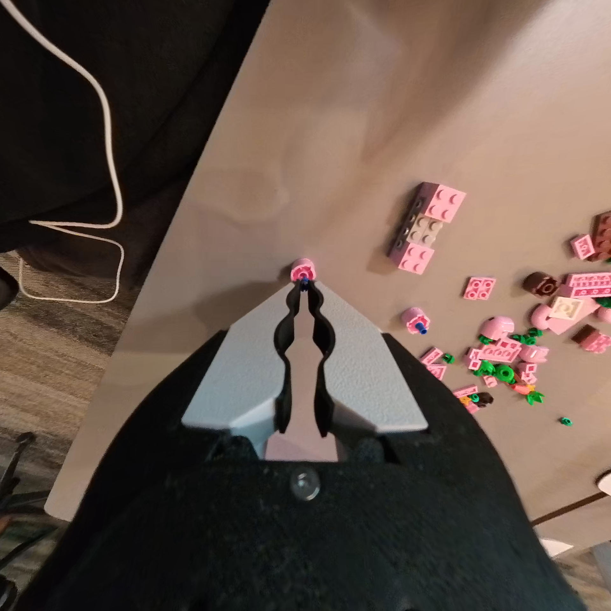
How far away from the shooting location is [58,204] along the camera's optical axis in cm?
14.7

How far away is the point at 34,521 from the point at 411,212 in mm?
2957

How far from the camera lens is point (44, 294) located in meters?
0.938

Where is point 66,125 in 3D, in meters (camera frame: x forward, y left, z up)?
(0.115, 0.108, 0.081)

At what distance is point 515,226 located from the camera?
0.537 feet

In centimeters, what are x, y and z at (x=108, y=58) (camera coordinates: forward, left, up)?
(10.4, 8.0, 10.0)

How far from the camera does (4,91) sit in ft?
0.331

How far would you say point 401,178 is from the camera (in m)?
0.149

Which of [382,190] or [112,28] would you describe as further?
[382,190]

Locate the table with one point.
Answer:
[330,132]

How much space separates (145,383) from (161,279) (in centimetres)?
10.4

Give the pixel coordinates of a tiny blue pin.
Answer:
[305,281]

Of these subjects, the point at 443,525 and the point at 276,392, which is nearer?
the point at 443,525

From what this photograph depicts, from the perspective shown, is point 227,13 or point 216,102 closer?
point 227,13

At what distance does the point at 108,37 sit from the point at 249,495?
0.534 ft

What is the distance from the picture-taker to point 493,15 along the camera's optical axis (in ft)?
0.382

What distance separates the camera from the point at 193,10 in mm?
107

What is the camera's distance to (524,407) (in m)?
0.249

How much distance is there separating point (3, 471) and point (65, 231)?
2213 millimetres
